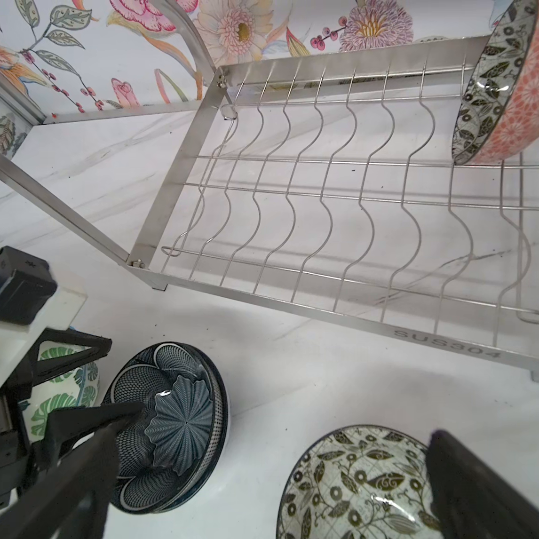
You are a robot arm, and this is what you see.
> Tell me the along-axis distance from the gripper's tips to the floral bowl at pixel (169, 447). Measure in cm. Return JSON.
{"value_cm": 11.4}
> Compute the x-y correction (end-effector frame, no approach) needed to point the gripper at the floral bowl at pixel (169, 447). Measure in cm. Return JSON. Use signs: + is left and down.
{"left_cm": 8.3, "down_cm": 16.3}
